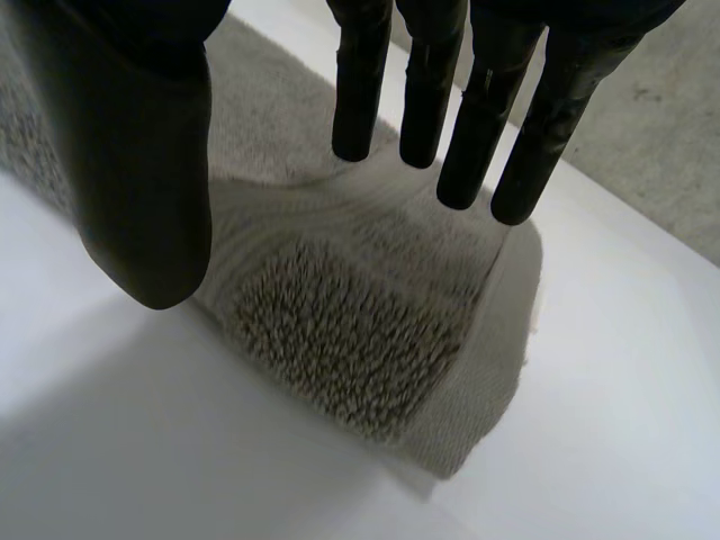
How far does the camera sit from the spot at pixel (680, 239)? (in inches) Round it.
21 inches from the camera.
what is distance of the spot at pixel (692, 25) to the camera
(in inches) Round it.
Roughly 18 inches from the viewpoint.
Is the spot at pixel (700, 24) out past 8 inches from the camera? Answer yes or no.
yes
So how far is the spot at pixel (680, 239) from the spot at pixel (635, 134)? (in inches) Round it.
About 6 inches, straight-line.
